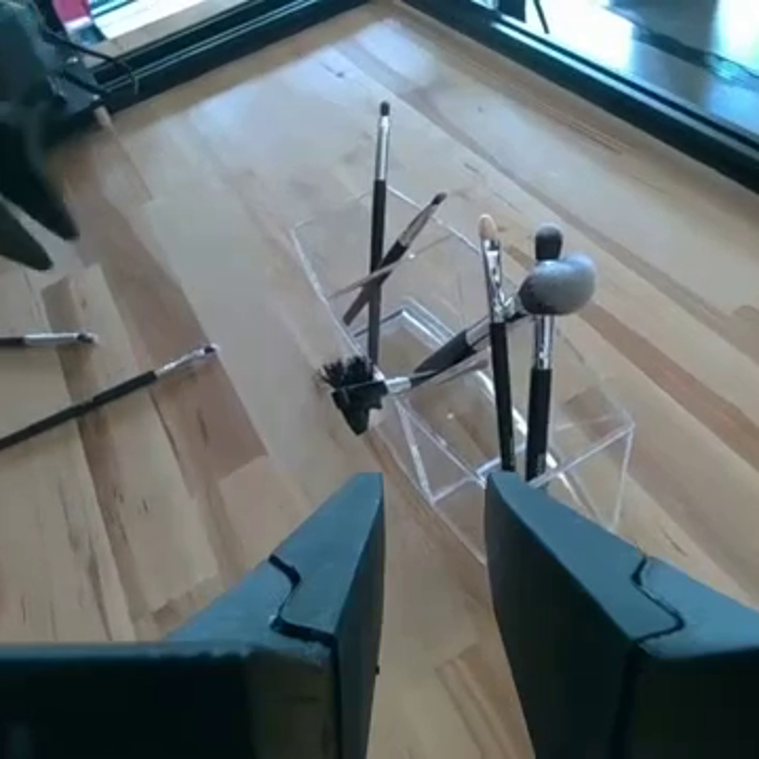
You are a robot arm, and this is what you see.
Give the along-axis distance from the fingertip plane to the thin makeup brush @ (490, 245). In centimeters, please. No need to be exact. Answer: 16 centimeters
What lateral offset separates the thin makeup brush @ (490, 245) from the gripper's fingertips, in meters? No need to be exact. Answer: 0.03 meters right
